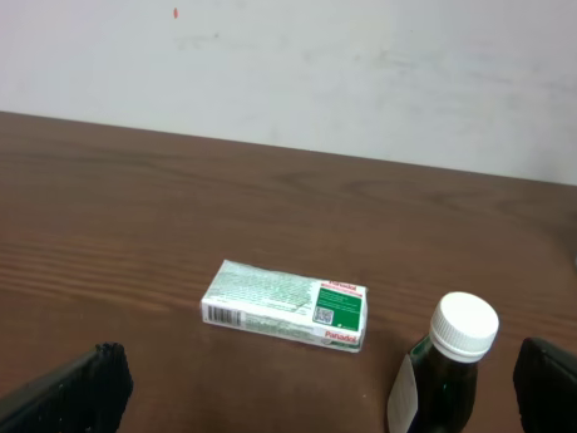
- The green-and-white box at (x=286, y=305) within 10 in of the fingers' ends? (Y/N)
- Y
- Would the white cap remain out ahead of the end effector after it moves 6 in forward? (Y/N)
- N
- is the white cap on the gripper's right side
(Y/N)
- Y
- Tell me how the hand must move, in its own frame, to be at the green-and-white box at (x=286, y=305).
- left by 0.8 in; down by 4.8 in; forward by 6.9 in
